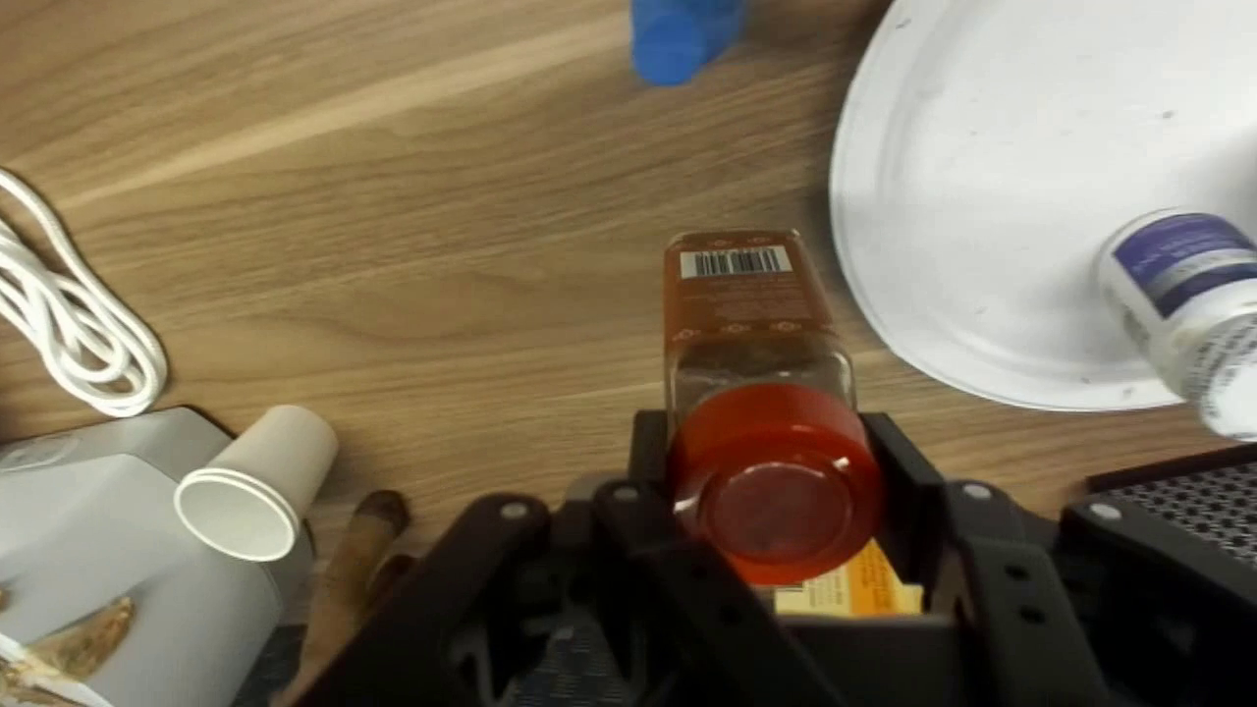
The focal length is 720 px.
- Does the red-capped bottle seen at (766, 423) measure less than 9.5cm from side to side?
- Yes.
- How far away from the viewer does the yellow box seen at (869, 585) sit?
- 33.4cm.
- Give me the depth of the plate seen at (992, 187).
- 27.2cm.
